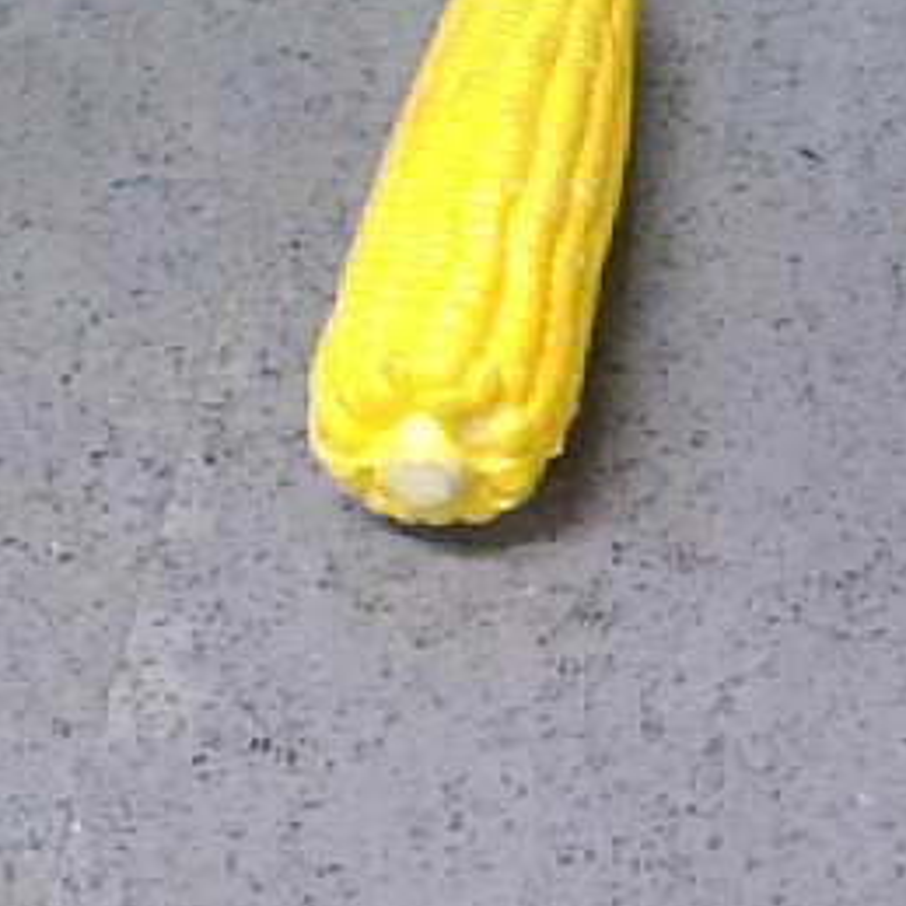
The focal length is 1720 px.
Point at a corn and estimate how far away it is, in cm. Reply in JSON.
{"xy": [453, 358], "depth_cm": 29.4}
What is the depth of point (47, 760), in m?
0.303
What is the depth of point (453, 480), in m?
0.301
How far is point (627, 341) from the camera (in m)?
0.360
